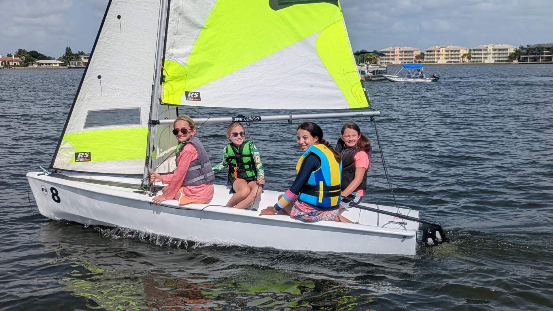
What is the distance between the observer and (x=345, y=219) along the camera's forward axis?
6.04 metres

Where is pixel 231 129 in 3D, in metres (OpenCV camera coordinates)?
(-0.55, -0.32, 6.19)

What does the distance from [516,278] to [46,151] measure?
36.5 feet

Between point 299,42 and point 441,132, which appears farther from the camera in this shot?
point 441,132

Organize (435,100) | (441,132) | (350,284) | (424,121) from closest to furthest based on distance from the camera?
1. (350,284)
2. (441,132)
3. (424,121)
4. (435,100)

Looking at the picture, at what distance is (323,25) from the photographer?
6.09 meters

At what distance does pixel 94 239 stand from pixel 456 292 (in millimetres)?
4426

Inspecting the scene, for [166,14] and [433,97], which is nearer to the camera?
[166,14]

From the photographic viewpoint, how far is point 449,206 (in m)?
8.14

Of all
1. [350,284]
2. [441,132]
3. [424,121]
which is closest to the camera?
[350,284]

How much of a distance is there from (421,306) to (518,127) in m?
13.6

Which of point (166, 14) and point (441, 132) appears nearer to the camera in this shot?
point (166, 14)

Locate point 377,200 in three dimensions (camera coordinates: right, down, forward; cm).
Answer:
(169, 76, 860)

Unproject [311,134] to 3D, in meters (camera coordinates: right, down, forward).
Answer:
(0.36, -0.22, 5.27)

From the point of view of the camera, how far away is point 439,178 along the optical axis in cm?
999

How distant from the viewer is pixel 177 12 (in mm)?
5820

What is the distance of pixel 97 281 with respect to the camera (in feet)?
18.1

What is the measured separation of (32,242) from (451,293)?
517 cm

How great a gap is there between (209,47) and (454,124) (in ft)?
45.1

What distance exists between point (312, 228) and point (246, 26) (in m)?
2.51

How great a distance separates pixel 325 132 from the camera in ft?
55.6

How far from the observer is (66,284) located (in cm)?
545

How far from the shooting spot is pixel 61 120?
749 inches
